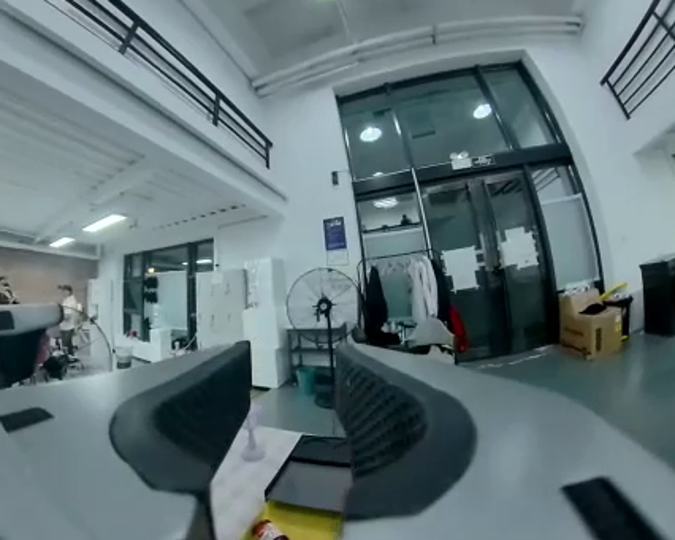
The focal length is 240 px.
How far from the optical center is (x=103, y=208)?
2.589 metres

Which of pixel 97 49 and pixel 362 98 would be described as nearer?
pixel 97 49

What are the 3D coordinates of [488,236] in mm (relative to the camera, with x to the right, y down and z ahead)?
(2300, -430, 3433)

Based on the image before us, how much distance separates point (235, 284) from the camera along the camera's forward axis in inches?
131.50

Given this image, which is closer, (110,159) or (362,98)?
(110,159)

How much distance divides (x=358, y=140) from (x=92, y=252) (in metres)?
6.892

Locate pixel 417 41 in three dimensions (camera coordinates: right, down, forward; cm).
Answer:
(160.4, -381.3, 303.2)

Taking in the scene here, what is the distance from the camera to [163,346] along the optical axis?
4093 millimetres

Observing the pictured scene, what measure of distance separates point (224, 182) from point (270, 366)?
7.931 feet

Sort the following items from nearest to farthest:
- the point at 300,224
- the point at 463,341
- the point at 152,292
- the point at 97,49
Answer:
1. the point at 97,49
2. the point at 463,341
3. the point at 300,224
4. the point at 152,292

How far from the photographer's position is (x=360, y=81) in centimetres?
362.3

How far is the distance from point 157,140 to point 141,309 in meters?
4.907

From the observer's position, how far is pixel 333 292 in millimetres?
2843

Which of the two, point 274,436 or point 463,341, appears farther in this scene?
point 463,341

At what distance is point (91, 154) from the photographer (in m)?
1.478

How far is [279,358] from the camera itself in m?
3.165

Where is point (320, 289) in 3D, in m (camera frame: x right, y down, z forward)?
(-0.187, 0.222, 2.786)

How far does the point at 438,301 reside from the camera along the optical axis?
2.948 meters

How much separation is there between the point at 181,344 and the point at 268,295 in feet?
8.714

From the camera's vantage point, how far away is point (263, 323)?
3160 mm

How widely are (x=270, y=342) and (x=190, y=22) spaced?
4.775m

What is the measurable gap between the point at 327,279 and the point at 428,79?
421.2 cm

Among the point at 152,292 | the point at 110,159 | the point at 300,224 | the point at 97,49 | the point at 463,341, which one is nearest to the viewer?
the point at 97,49
